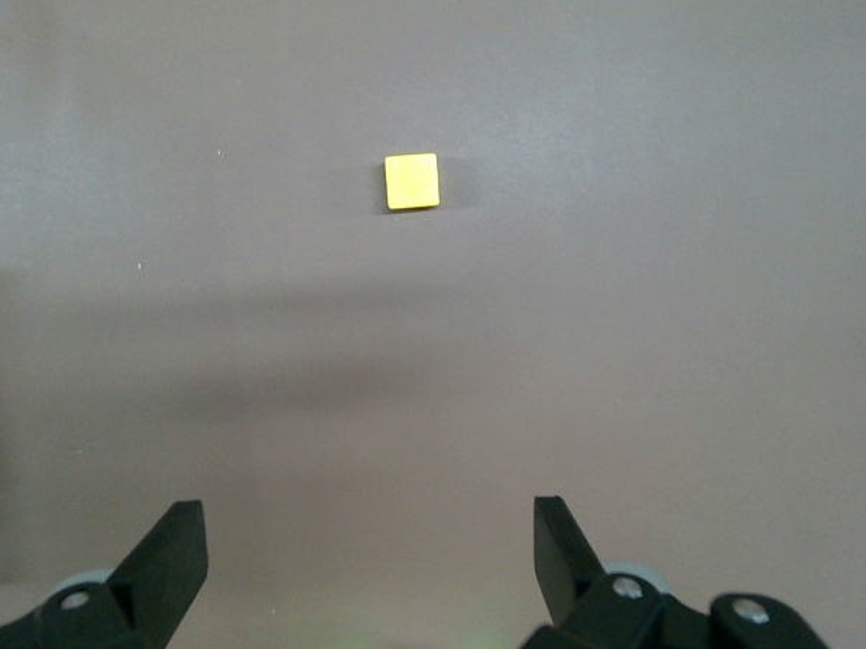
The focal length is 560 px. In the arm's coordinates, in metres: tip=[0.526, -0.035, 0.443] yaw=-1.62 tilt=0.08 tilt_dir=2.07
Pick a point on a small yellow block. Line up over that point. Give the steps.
Small yellow block: pixel (411, 172)
Going straight down, the gripper lands at: (421, 294)
Error right in the picture ≈ -0.006 m
Error up in the picture ≈ 0.126 m
Picture right, in the arm's axes = (cos(yaw), sin(yaw)) = (cos(-1.62), sin(-1.62)) = (-0.049, -0.999)
Picture up, in the arm's axes = (-sin(yaw), cos(yaw)) = (0.999, -0.049)
Move = error right · picture right + error up · picture up = -0.006 · (-0.049, -0.999) + 0.126 · (0.999, -0.049) = (0.126, 0.000) m
Target = tip + move = (0.526, -0.035) + (0.126, 0.000) = (0.652, -0.035) m
Distance to move = √(0.126² + 0.000²) = 0.126 m
Lined up before moving (within 0.02 m)? 0.126 ≥ 0.02, so no
